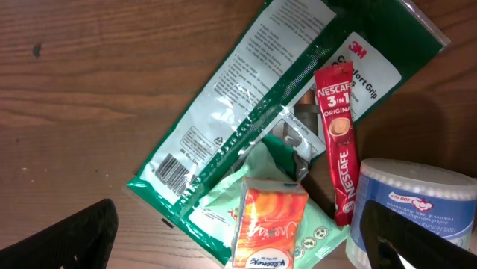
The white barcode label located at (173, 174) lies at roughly 247 mm from the camera.
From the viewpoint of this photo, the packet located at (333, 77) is 192 mm away.
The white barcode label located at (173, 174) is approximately 35 mm in width.
